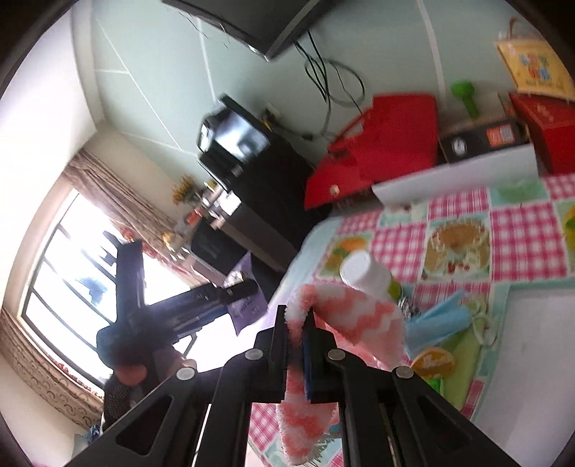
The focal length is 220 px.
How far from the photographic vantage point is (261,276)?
0.85m

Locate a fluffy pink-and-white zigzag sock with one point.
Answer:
[352,316]

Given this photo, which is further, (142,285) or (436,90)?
(436,90)

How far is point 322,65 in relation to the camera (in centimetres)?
51.5

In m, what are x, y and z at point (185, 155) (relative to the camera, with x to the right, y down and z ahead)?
(-0.853, -0.791, 1.513)

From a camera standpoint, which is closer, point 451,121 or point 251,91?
point 451,121

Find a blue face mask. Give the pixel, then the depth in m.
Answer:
[442,323], 0.183 m

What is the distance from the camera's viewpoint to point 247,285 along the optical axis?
9.39 inches

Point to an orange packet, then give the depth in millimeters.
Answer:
(433, 363), 176 millimeters

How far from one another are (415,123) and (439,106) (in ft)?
0.70

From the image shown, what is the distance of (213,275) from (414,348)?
83.0cm

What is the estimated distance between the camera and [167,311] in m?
0.16

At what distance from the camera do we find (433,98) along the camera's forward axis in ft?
1.27

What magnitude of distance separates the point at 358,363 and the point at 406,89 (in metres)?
0.72

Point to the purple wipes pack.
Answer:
[248, 309]

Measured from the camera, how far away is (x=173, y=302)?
0.16 metres

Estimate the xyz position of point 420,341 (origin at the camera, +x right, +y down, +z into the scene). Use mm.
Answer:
(138, 95, 195)

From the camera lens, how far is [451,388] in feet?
0.52

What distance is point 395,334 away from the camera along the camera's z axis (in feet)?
0.41

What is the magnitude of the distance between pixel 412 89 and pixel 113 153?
9.026ft

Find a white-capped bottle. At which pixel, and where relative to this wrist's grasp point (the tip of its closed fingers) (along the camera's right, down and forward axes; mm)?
[366,276], offset (92, -7, 132)

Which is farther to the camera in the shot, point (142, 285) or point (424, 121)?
point (424, 121)
